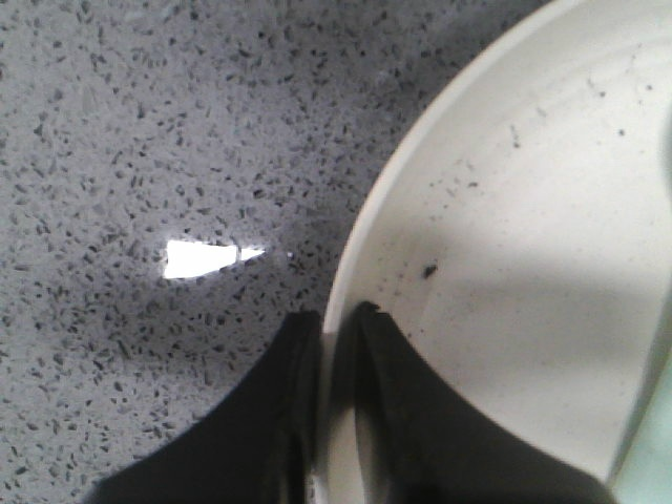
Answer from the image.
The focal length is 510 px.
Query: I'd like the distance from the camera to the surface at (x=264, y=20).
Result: about 13 cm
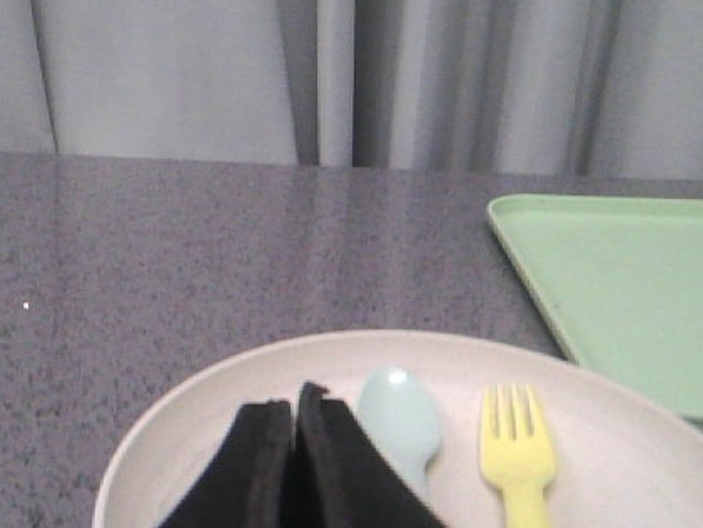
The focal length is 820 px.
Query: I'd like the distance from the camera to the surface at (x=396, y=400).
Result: about 31 cm
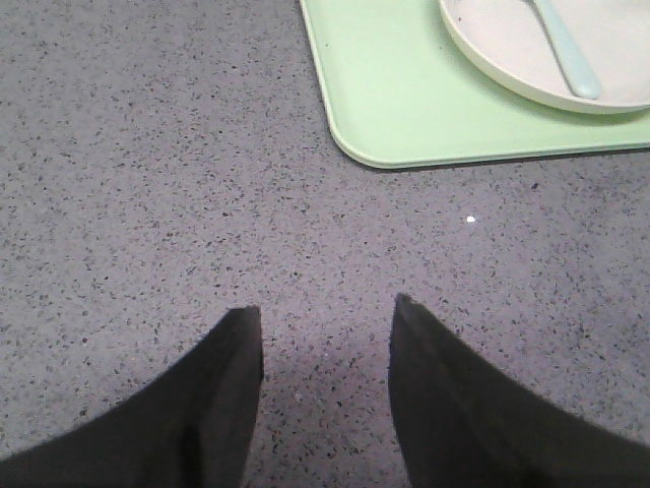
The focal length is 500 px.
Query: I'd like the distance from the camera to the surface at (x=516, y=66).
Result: about 36 cm
